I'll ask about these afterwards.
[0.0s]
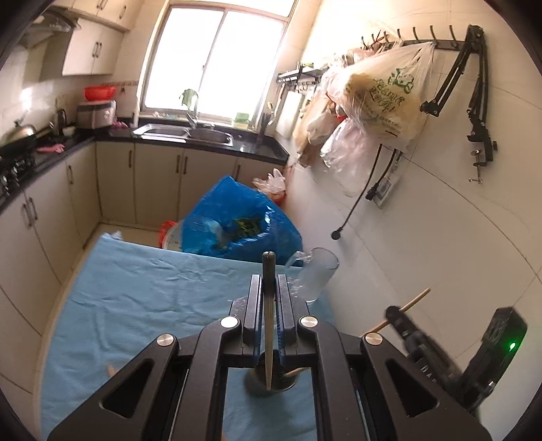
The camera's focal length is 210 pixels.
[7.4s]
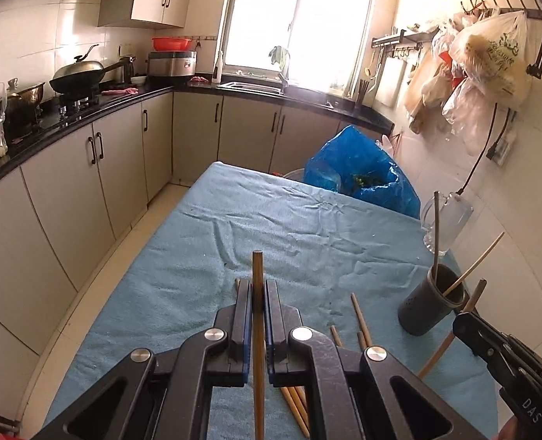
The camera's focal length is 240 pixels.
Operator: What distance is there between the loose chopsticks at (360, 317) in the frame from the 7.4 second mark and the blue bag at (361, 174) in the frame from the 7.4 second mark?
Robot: About 0.664 m
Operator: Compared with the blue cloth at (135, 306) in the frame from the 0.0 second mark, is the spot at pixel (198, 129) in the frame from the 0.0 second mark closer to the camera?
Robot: No
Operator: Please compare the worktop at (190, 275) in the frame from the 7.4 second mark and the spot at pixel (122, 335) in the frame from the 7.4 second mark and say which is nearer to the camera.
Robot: The spot at pixel (122, 335) in the frame from the 7.4 second mark
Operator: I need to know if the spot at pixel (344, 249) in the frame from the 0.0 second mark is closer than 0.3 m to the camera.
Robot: No
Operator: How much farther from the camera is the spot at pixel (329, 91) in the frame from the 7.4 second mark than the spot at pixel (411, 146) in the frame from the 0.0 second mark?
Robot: 1.317 m
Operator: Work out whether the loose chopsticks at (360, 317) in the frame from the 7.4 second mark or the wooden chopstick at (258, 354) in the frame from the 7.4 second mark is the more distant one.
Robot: The loose chopsticks
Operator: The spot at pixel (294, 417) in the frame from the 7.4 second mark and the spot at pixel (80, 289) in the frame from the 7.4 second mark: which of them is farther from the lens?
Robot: The spot at pixel (80, 289) in the frame from the 7.4 second mark
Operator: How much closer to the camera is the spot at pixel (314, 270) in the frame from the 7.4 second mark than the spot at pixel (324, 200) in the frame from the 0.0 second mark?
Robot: 0.492 m
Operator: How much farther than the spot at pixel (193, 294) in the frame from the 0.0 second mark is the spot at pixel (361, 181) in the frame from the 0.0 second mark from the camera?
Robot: About 0.152 m
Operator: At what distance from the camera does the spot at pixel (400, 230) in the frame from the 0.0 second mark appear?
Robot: About 0.484 m
